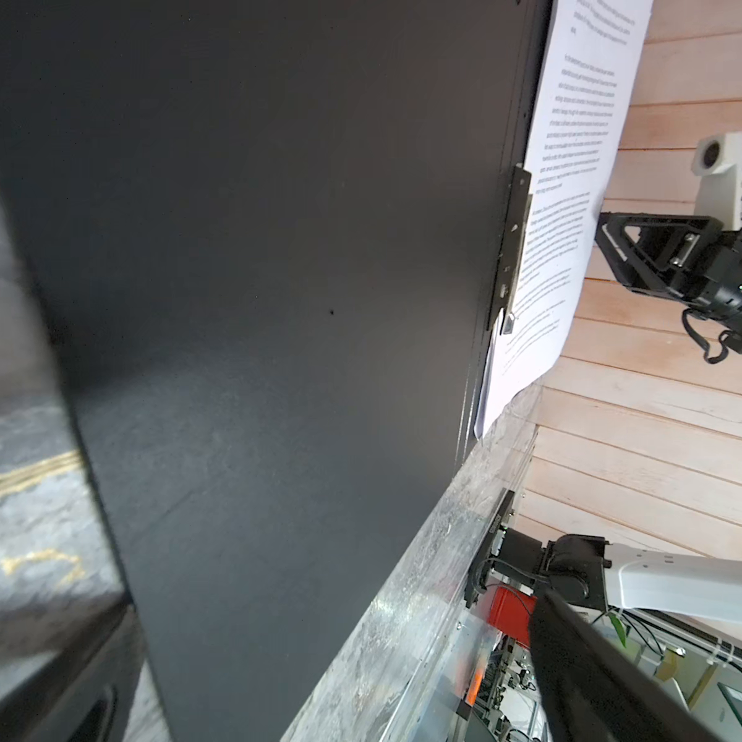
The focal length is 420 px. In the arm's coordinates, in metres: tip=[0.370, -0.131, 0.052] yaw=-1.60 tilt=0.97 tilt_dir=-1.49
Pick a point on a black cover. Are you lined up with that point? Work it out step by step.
Black cover: pixel (255, 163)
Going straight down, the gripper lands at: (220, 553)
Error right in the image: about 0.013 m
Error up in the image: about 0.089 m
Image right, in the arm's axes = (cos(yaw), sin(yaw)) = (cos(-1.60), sin(-1.60)) = (-0.029, -1.000)
Image up, in the arm's axes = (-sin(yaw), cos(yaw)) = (1.000, -0.029)
Move = error right * image right + error up * image up = 0.013 * (-0.029, -1.000) + 0.089 * (1.000, -0.029) = (0.089, -0.016) m
Goal = tip + move = (0.370, -0.131) + (0.089, -0.016) = (0.459, -0.147) m
Length of the move = sqrt(0.089^2 + (-0.016)^2) = 0.090 m
Lined up (within 0.02 m)? 0.090 >= 0.02, so no
